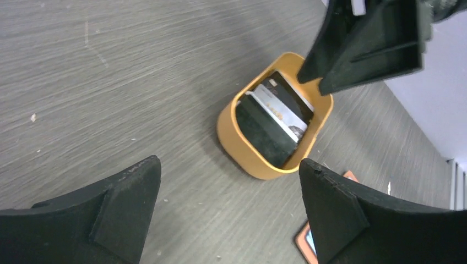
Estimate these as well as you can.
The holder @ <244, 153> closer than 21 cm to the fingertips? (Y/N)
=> Y
